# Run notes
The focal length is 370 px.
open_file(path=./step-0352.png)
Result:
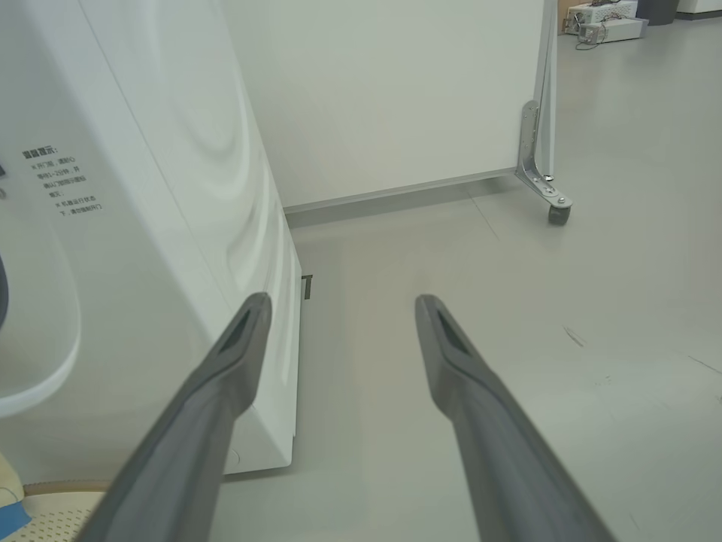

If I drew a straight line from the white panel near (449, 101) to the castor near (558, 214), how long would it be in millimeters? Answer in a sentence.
The vector from the white panel near (449, 101) to the castor near (558, 214) has a length of 359 mm.
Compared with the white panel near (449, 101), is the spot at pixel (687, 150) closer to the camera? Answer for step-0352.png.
No
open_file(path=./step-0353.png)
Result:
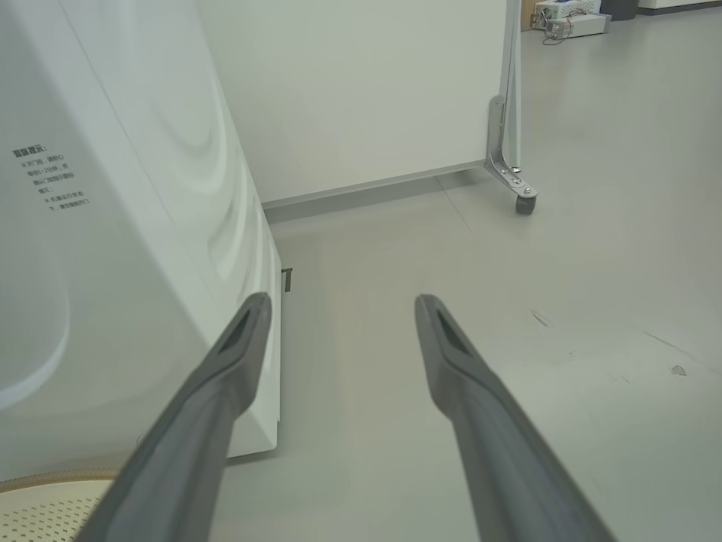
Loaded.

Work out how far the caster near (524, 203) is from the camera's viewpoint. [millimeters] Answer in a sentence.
The z-distance from the camera to the caster near (524, 203) is 913 mm.
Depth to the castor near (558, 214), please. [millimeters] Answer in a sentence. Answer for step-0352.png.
Relative to the camera, the castor near (558, 214) sits at a depth of 874 mm.
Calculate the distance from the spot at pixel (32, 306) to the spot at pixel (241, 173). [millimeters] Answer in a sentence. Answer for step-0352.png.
Measured point to point, the spot at pixel (32, 306) and the spot at pixel (241, 173) are 265 mm apart.
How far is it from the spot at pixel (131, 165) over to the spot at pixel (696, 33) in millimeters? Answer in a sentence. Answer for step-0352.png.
A string stretched from the spot at pixel (131, 165) to the spot at pixel (696, 33) would measure 3145 mm.
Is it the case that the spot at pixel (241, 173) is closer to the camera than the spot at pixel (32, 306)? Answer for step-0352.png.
No
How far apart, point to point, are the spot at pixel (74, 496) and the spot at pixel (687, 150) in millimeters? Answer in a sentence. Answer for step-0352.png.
Measured point to point, the spot at pixel (74, 496) and the spot at pixel (687, 150) are 1537 mm apart.
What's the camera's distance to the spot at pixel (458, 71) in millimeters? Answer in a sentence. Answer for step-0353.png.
The camera sees the spot at pixel (458, 71) at a depth of 875 mm.
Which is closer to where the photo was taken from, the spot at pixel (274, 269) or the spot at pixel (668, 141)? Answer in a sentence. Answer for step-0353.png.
The nearer to the camera, of the spot at pixel (274, 269) and the spot at pixel (668, 141), is the spot at pixel (274, 269).
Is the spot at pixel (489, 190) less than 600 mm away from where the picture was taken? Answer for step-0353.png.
No
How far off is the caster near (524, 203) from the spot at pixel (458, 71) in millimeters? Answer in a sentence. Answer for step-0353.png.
The spot at pixel (458, 71) and the caster near (524, 203) sit about 347 mm from each other.
